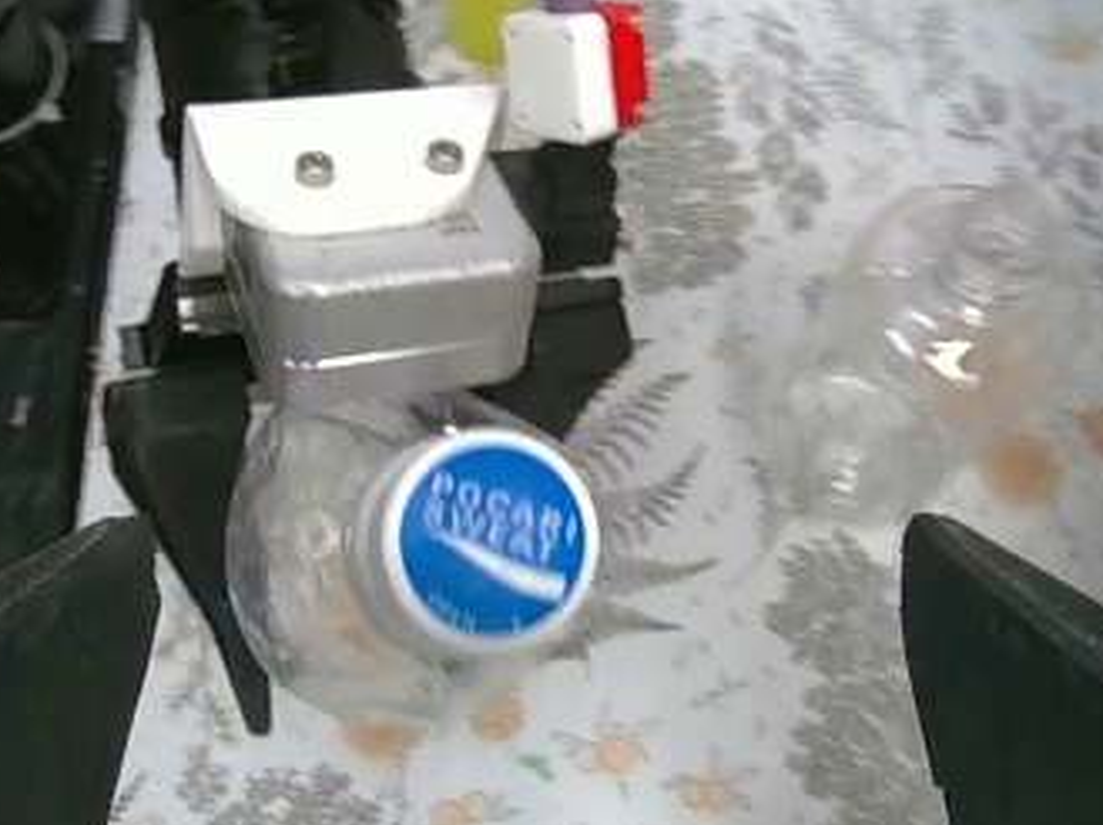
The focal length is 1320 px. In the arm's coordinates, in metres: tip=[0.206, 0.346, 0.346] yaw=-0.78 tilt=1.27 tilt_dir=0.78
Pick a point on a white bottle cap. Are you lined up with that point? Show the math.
White bottle cap: pixel (474, 534)
Going straight down, the gripper lands at: (523, 590)
Error right in the picture ≈ -0.006 m
Error up in the picture ≈ 0.006 m
Picture right, in the arm's axes = (cos(yaw), sin(yaw)) = (cos(-0.78), sin(-0.78)) = (0.711, -0.703)
Picture up, in the arm's axes = (-sin(yaw), cos(yaw)) = (0.703, 0.711)
Move = error right · picture right + error up · picture up = -0.006 · (0.711, -0.703) + 0.006 · (0.703, 0.711) = (0.000, 0.008) m
Target = tip + move = (0.206, 0.346) + (0.000, 0.008) = (0.206, 0.354) m
Distance to move = √(0.000² + 0.008²) = 0.008 m
Lined up (within 0.02 m)? 0.008 < 0.02, so yes
